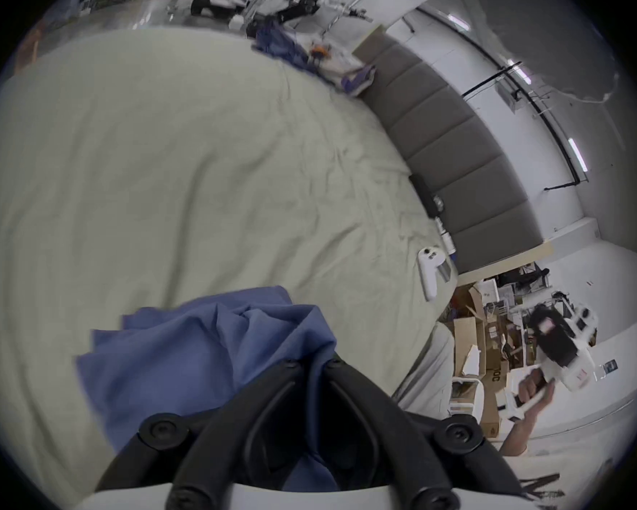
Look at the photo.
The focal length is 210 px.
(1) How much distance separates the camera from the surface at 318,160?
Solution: ~33.9 centimetres.
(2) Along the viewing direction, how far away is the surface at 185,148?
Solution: ~19.3 centimetres.
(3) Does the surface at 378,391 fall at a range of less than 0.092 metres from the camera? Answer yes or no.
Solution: Yes.
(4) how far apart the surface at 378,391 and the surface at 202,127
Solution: ~32.9 centimetres.
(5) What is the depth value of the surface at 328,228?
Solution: ~28.8 centimetres.
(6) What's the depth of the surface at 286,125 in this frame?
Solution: ~32.7 centimetres.
